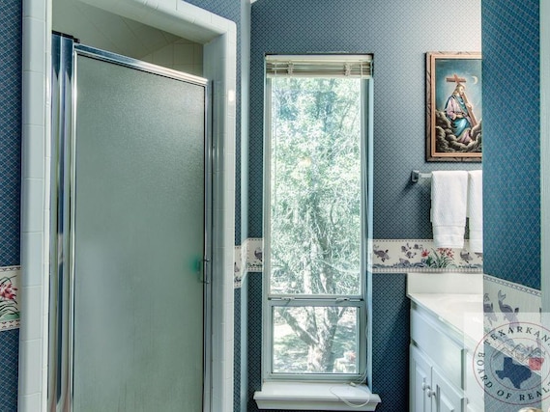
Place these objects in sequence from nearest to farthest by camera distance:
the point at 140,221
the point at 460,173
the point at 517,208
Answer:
the point at 517,208 < the point at 140,221 < the point at 460,173

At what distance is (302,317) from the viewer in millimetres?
2469

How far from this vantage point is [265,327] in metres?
2.44

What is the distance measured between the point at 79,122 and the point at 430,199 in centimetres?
187

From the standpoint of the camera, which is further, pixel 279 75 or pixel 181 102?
pixel 279 75

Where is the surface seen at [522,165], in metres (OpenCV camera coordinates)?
(0.59, -0.10, 0.99)

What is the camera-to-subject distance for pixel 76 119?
1301mm

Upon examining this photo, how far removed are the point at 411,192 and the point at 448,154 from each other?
11.5 inches

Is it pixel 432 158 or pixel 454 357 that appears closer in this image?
pixel 454 357

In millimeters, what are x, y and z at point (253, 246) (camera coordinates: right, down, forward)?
(-123, 235, 2349)

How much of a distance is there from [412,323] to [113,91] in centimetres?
192

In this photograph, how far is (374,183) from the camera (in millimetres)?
2344

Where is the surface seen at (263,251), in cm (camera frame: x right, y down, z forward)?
(-7, 26, 236)

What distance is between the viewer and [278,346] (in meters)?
2.47

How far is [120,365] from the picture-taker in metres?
1.42

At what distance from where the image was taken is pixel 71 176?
128 cm

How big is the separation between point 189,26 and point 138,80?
12.8 inches

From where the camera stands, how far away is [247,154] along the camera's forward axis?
2263mm

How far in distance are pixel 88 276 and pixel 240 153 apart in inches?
33.3

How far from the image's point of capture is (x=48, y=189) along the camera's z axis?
1169 mm

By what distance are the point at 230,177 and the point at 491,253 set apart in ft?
3.33

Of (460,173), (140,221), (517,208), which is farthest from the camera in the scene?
(460,173)

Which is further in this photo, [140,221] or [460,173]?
[460,173]
